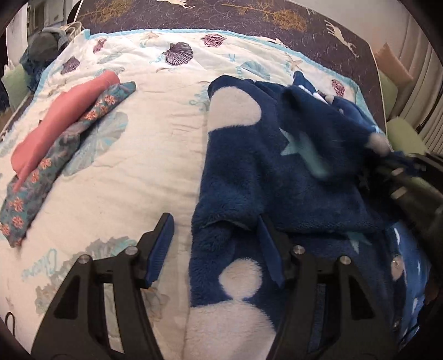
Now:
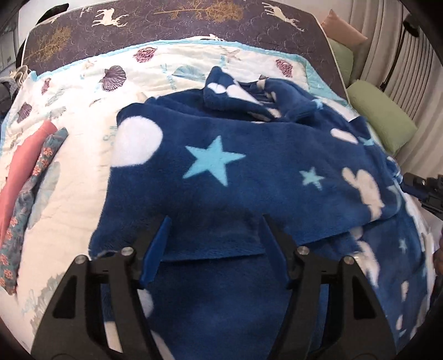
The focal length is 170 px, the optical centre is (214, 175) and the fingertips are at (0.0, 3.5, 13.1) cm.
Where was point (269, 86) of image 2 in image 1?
[337, 102]
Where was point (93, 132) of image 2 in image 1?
[168, 94]
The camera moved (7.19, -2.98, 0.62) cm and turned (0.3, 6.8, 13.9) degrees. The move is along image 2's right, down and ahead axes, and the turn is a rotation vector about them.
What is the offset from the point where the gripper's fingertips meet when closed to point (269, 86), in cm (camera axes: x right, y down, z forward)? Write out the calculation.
Match in image 1: (337, 102)
Lens distortion: too large to triangulate
Estimated depth ≈ 26.9 cm
Right of the camera ≈ 10.0 cm
Down from the camera ≈ -16.3 cm
Offset = (right, down, depth) - fingertips = (10.0, -16.3, 26.9) - (0.0, 3.5, 13.1) = (10.0, -19.8, 13.8) cm
Between the fingers? no
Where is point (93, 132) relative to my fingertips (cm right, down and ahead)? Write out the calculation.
Match in image 1: (168, 94)
Lens distortion: too large to triangulate
Estimated depth ≈ 20.8 cm
Right of the camera ≈ -18.9 cm
Down from the camera ≈ -6.7 cm
Offset = (right, down, depth) - fingertips = (-18.9, -6.7, 20.8) - (0.0, 3.5, 13.1) = (-18.9, -10.2, 7.7) cm
Between the fingers? no
